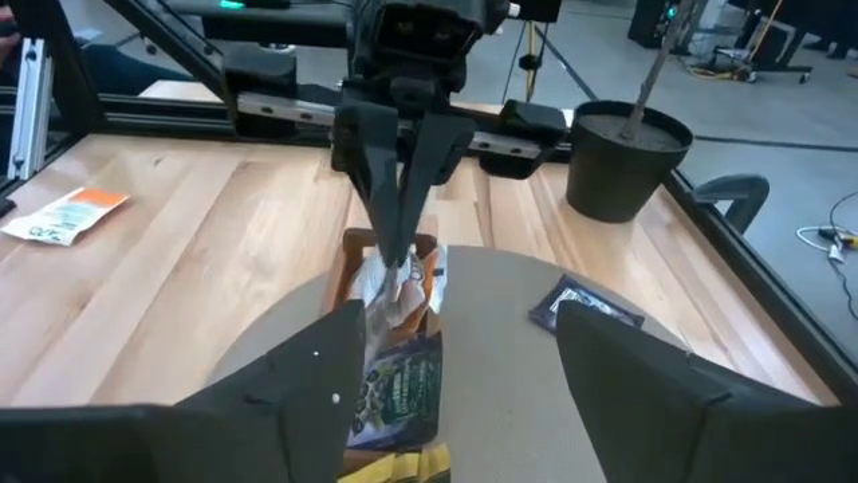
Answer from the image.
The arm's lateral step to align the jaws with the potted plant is 19.8 centimetres right.
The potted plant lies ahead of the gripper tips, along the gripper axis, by 35.5 centimetres.
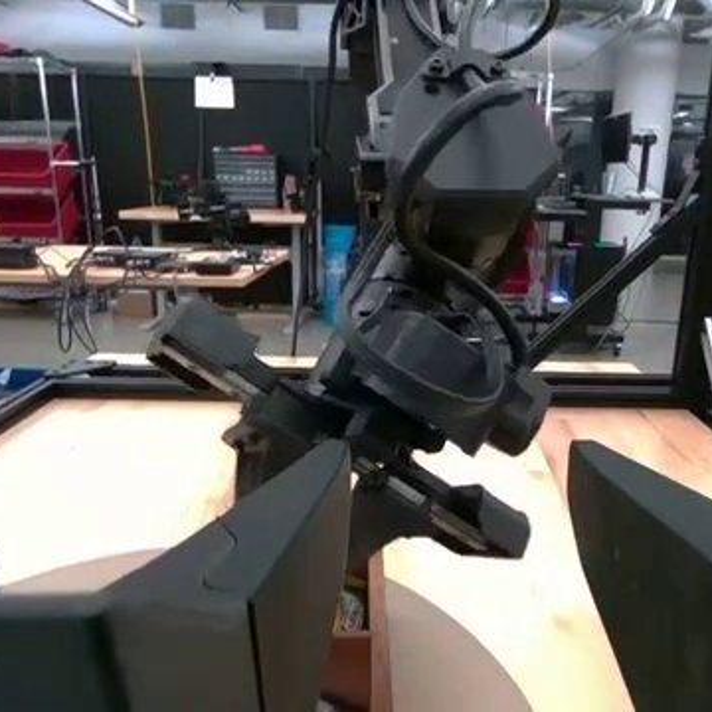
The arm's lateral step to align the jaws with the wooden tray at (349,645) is 3.6 centimetres left.
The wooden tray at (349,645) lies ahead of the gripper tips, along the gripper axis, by 12.8 centimetres.
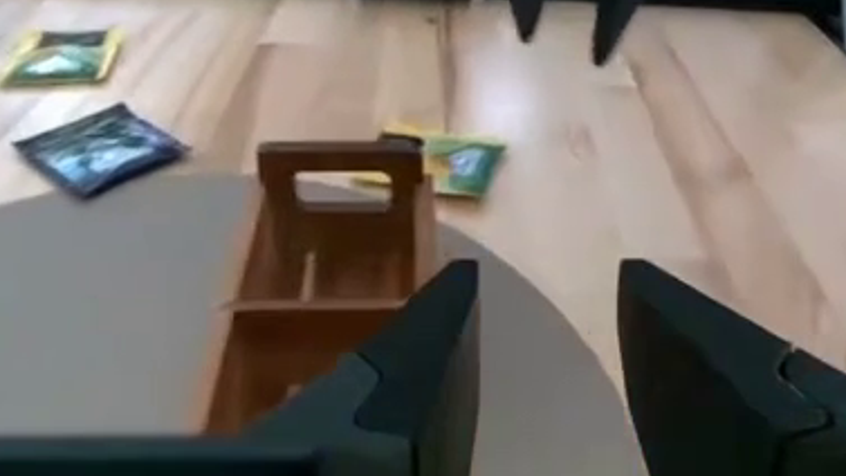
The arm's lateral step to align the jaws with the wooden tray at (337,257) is 7.8 centimetres left.
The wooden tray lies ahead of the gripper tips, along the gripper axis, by 20.1 centimetres.
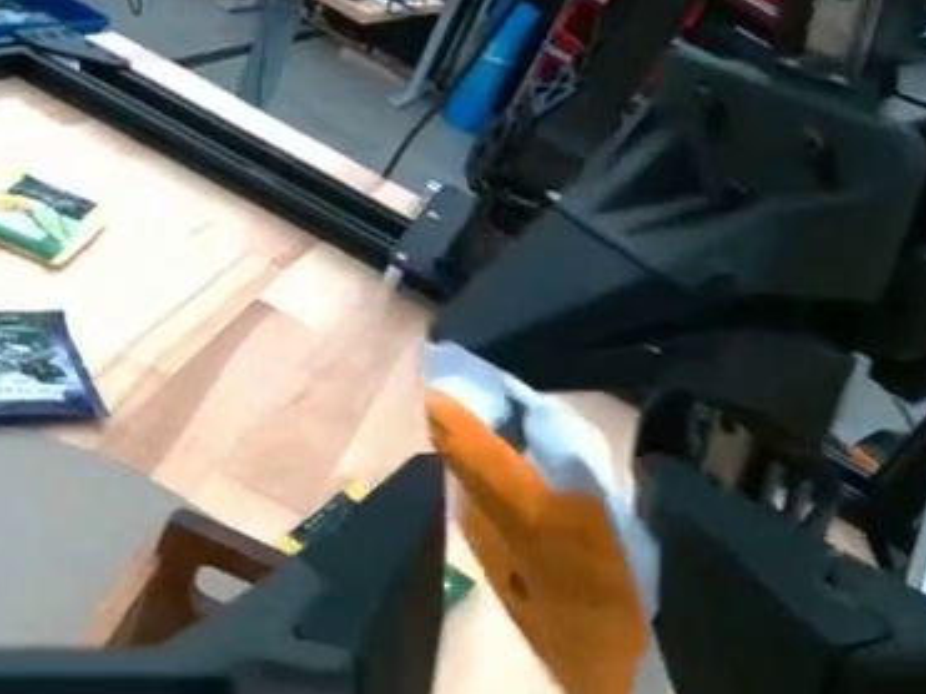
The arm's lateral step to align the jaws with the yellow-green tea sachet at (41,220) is 24.9 centimetres left.
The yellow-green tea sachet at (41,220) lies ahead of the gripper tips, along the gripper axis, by 34.5 centimetres.
